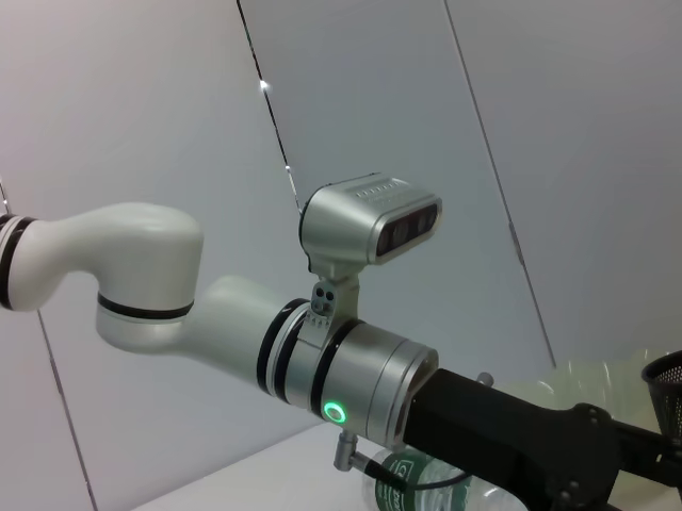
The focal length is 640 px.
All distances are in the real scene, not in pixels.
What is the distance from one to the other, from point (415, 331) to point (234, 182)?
35.4cm

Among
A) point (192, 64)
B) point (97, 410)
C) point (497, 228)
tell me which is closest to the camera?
point (497, 228)

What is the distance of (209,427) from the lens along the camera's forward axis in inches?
35.20

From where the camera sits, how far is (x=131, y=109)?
913 millimetres

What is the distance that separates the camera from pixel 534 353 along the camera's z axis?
0.712 meters

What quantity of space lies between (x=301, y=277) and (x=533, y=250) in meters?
0.425

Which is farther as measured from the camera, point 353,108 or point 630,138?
point 353,108

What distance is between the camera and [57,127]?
861 mm

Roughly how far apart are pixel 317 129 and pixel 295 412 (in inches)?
16.52

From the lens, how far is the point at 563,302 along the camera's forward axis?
667 mm

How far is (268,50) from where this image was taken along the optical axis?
0.994 meters

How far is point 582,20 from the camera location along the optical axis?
0.579 m

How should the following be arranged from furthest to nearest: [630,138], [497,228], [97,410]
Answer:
[97,410] > [497,228] > [630,138]

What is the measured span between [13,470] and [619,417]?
2.211 feet

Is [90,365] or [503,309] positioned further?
[90,365]

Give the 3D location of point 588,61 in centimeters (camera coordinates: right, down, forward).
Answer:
(21.5, -17.6, 58.3)

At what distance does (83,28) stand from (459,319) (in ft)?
2.116

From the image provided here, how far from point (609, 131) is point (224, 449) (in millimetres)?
638

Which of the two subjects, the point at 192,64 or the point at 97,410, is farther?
the point at 192,64

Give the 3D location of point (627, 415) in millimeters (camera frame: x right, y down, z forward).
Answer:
(244, 139, 570)

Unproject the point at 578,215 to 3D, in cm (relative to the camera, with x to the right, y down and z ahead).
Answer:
(22.3, -4.1, 62.9)

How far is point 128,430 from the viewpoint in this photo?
2.762 ft

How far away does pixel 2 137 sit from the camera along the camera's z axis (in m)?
0.827
